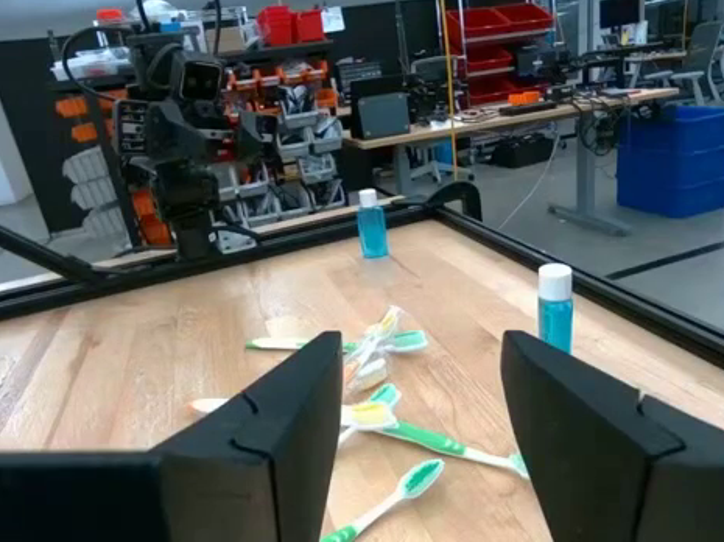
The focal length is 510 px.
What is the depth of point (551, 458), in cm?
8.3
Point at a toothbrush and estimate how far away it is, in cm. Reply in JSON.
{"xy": [421, 477], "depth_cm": 29.4}
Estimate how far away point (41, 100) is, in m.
3.801
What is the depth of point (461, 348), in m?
0.446
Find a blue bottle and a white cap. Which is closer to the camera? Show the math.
Blue bottle: pixel (372, 229), depth ≈ 67.3 cm
White cap: pixel (555, 271), depth ≈ 35.8 cm
Depths: 35.8 < 67.3
Closer: white cap
